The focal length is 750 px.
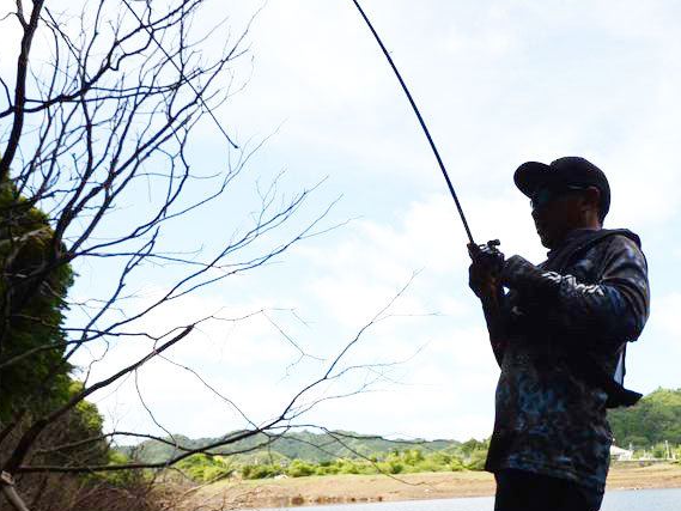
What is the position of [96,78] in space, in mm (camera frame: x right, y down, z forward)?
(-1474, -1088, 5236)

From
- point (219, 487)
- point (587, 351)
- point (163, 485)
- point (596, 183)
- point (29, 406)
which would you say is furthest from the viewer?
point (219, 487)

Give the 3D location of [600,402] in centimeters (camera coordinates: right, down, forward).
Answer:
(80, 45, 218)

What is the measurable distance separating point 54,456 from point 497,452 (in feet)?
65.4

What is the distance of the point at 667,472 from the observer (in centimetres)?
7271

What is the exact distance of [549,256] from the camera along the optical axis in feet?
8.27

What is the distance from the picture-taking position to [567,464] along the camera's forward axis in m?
2.03

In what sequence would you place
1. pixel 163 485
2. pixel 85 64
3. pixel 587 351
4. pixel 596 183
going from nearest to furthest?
pixel 587 351, pixel 596 183, pixel 85 64, pixel 163 485

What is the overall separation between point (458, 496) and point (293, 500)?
64.2 ft

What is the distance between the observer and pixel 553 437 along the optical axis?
6.77 ft

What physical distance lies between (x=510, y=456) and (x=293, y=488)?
62.7m

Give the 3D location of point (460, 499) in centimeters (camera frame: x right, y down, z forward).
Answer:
(1110, 2260, 6686)

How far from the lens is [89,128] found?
5.41 metres

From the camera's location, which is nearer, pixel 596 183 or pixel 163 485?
pixel 596 183

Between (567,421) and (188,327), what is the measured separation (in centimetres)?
414

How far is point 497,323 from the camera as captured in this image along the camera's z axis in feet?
8.09

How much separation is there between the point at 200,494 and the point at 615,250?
43.2m

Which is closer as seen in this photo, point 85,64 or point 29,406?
point 85,64

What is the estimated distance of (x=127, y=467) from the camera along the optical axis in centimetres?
602

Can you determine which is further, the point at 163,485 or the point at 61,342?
the point at 163,485

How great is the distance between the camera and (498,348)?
2552mm

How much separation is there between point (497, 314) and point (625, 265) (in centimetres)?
45

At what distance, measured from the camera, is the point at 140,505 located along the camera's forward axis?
31.3 metres
